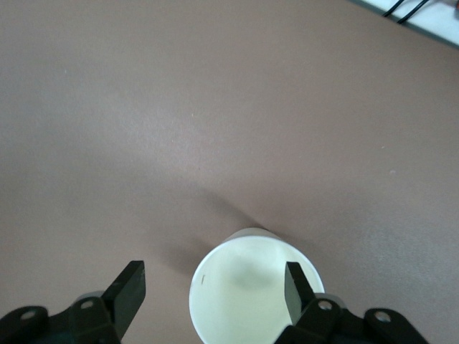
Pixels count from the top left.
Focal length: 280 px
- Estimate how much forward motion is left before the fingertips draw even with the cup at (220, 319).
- 0.011 meters.
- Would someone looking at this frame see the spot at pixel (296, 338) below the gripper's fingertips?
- Yes.
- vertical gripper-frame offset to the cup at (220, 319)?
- Down by 0.032 meters.
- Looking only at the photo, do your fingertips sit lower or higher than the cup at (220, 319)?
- Higher.
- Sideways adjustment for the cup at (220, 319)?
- Right by 0.003 meters.
